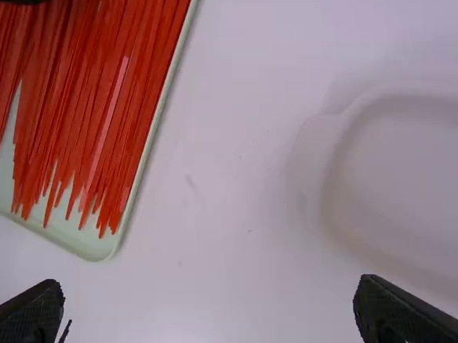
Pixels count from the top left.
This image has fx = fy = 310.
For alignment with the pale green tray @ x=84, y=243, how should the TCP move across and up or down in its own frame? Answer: 5.5 in to the left; 5.5 in down
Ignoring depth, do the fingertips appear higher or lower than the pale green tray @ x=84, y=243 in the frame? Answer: Lower
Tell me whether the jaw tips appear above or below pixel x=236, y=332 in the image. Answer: Above
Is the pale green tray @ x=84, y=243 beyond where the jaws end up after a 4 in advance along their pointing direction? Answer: Yep
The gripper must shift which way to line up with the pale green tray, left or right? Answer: left
